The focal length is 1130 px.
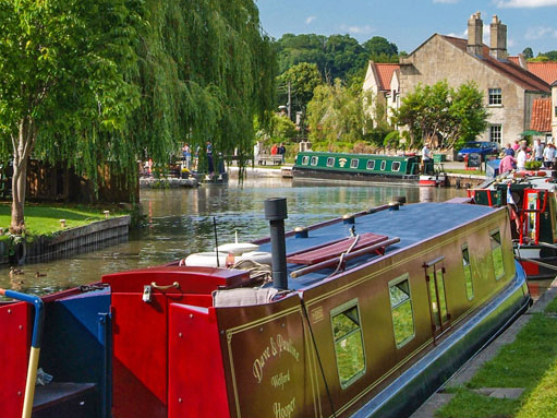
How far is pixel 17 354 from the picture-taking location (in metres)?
6.44

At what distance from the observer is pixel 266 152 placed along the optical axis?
77.5 m

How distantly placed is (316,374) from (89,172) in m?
17.1

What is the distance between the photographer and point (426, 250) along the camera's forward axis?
972 centimetres

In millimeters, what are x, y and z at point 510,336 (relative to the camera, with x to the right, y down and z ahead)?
(2290, 1258, 10986)

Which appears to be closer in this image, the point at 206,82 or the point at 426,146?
the point at 206,82

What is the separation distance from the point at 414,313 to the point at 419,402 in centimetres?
87

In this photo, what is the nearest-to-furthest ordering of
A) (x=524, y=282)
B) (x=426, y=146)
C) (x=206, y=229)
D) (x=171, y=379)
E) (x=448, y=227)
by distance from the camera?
1. (x=171, y=379)
2. (x=448, y=227)
3. (x=524, y=282)
4. (x=206, y=229)
5. (x=426, y=146)

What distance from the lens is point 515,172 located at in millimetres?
23255

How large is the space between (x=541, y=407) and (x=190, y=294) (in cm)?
281

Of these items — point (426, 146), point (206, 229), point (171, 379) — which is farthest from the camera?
point (426, 146)

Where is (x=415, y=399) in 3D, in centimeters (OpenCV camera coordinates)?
(106, 148, 867)

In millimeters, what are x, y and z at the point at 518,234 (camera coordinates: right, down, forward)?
(4011, 420, 18627)

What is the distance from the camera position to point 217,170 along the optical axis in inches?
1226

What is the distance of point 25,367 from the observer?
6392 mm

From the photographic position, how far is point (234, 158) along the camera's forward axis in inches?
1161

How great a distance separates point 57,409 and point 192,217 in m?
23.7

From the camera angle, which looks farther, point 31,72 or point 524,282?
point 31,72

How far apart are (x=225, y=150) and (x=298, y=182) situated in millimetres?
24372

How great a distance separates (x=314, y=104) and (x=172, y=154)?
4921 cm

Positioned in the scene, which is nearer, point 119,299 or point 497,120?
point 119,299

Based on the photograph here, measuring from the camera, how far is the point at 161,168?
24.8 meters

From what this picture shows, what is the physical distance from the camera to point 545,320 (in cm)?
1154
